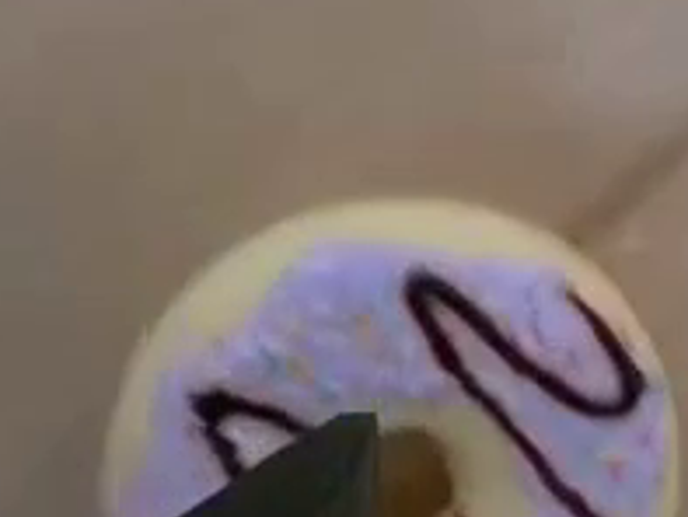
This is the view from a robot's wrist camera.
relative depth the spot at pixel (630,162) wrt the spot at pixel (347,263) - 2.4 cm
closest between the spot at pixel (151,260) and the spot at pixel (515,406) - the spot at pixel (515,406)
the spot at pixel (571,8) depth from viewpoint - 16.4 cm
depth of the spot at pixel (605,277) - 17.2 cm
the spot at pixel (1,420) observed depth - 17.6 cm
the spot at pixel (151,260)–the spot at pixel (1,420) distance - 3.3 cm
